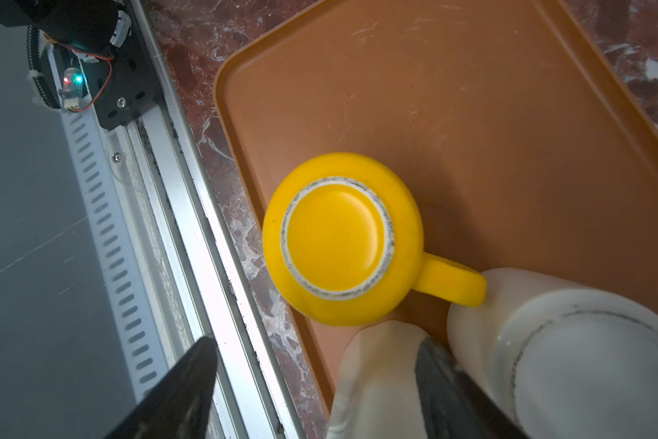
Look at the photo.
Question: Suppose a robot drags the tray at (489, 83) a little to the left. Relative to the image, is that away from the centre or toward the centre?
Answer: toward the centre

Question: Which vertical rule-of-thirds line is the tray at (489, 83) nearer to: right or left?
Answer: right

